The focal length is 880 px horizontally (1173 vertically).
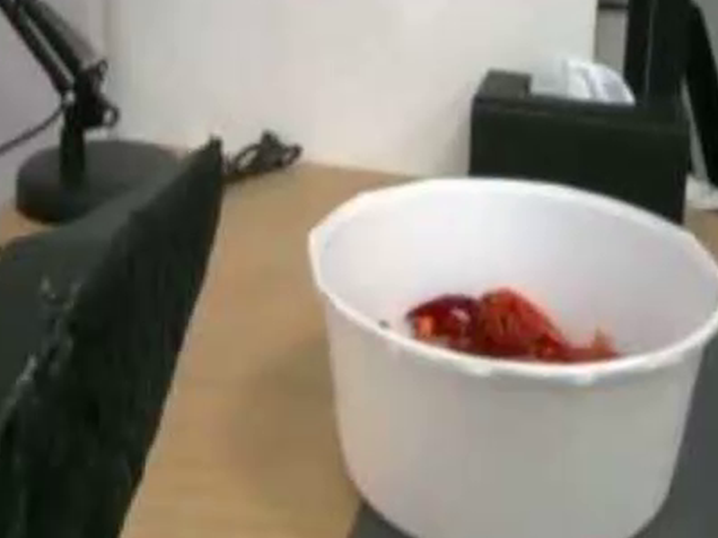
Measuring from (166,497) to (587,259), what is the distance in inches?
10.89

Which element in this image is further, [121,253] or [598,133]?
[598,133]

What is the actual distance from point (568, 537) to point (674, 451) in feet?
0.225

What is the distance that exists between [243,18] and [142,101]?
0.143 metres

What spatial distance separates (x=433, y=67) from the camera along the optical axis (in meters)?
0.912

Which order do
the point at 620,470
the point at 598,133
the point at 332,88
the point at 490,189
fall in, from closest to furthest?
the point at 620,470, the point at 490,189, the point at 598,133, the point at 332,88

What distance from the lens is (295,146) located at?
0.947 metres

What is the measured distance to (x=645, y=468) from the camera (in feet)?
1.371

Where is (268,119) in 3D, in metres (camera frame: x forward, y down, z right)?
(0.978, -0.126, -0.096)

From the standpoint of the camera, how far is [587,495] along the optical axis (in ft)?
1.346

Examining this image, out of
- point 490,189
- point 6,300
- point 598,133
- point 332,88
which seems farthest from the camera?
point 332,88

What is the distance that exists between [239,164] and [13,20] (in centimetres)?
22.5

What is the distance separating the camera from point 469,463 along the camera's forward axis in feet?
1.346

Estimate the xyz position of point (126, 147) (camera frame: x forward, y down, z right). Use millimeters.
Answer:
(904, -93, -226)

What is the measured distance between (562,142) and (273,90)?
1.133ft

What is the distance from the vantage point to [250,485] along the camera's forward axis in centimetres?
49.9

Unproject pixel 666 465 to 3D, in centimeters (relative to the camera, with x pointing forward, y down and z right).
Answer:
(43.2, 7.5, 15.7)

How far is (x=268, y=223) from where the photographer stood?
819mm

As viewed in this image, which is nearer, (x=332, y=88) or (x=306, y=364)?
(x=306, y=364)

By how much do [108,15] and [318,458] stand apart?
0.610 metres

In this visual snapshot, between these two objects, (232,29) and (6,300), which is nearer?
(6,300)

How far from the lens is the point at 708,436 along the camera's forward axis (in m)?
0.515

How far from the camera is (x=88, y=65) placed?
0.837m
